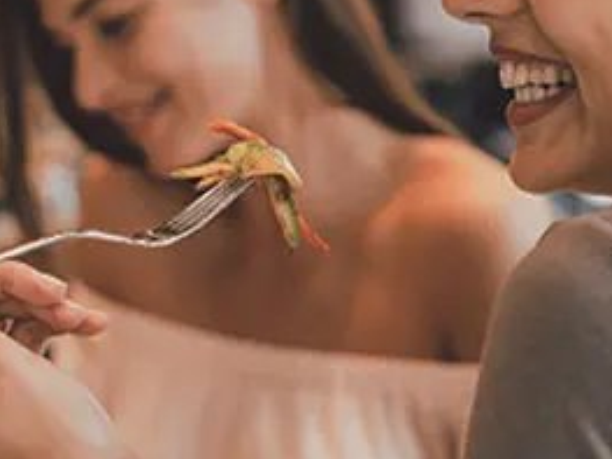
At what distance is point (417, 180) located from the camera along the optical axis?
2.14 meters

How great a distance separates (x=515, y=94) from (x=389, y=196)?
67 cm

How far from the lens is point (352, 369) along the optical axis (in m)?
2.16

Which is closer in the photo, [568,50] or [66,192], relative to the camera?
[568,50]

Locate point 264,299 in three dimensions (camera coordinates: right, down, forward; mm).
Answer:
(-36, 59, 2227)

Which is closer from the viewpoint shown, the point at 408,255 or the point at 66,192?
the point at 408,255

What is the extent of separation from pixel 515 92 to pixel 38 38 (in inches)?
30.3

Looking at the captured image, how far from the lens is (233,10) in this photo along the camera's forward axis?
2.16 metres

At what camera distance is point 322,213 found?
2.16m

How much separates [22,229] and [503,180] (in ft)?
1.47

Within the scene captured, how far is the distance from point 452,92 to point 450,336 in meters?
3.40

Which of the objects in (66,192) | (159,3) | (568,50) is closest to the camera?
(568,50)

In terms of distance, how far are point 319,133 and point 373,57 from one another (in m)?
0.09

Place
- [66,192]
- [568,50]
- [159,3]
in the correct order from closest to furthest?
[568,50]
[159,3]
[66,192]

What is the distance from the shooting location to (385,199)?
2.14 m

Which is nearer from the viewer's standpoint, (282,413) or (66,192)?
(282,413)

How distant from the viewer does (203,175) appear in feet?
5.60

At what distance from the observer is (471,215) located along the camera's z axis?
6.87 ft

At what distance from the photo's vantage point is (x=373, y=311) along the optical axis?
2160mm

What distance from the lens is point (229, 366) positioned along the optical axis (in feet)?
7.32

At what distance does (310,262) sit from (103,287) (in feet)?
0.81

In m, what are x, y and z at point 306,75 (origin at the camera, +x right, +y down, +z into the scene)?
(0.00, -0.13, 2.20)

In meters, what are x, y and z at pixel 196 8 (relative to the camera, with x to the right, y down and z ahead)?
(-0.09, -0.18, 2.13)
